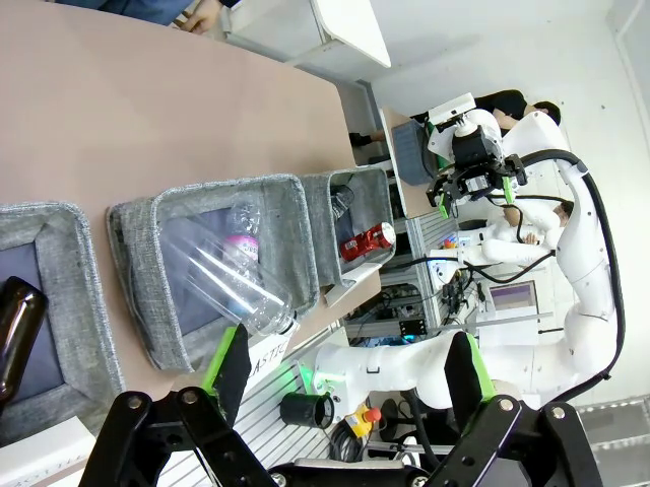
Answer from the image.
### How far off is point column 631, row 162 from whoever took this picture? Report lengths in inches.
Roughly 87.3 in

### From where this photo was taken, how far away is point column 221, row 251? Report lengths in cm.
Roughly 55.9 cm

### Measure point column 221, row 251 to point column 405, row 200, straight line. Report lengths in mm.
Roughly 1378 mm

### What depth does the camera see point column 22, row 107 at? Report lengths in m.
Roughly 0.310 m

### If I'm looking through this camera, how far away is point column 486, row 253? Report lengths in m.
Roughly 1.904 m

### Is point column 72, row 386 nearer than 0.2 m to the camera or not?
Nope

